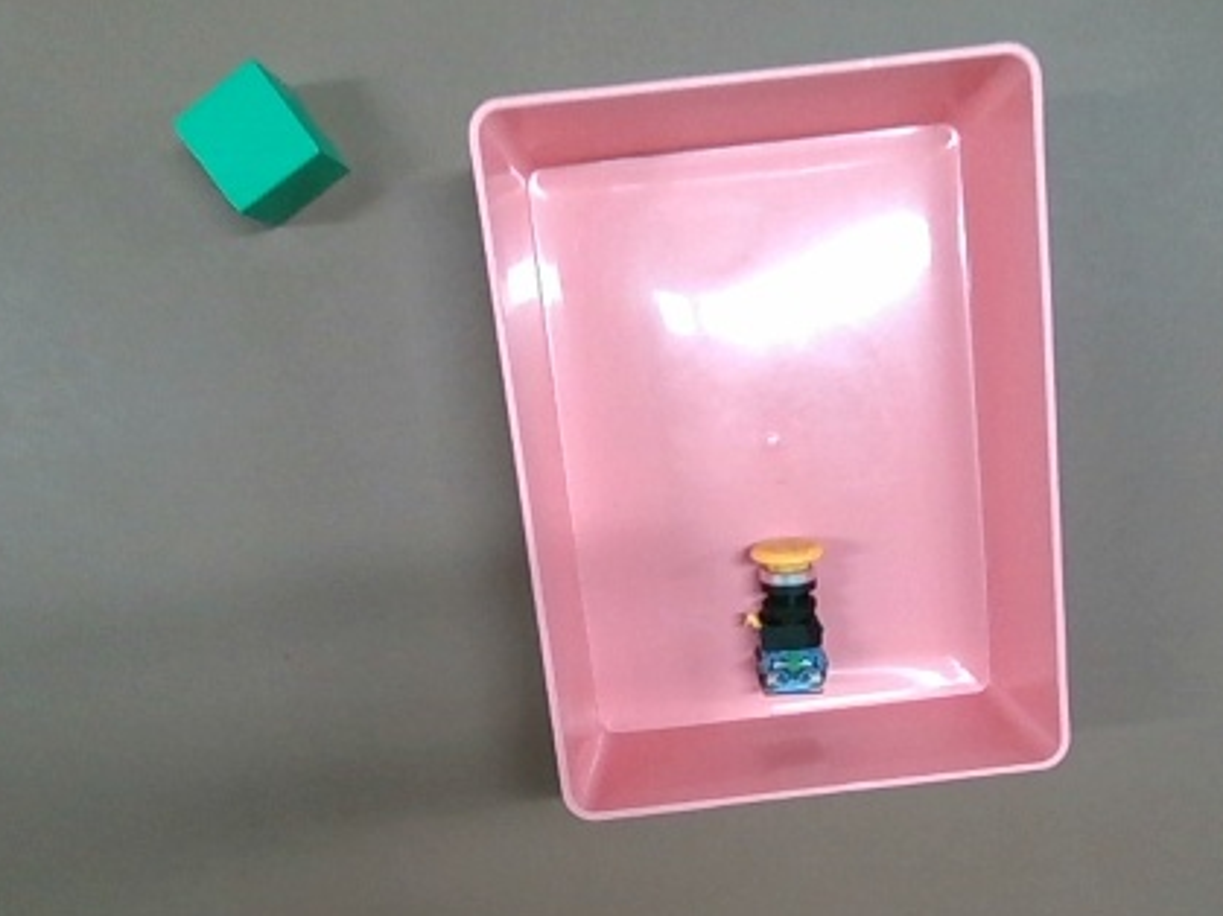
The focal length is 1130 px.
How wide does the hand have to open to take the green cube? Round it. 5 centimeters.
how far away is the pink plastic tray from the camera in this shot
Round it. 57 centimeters.
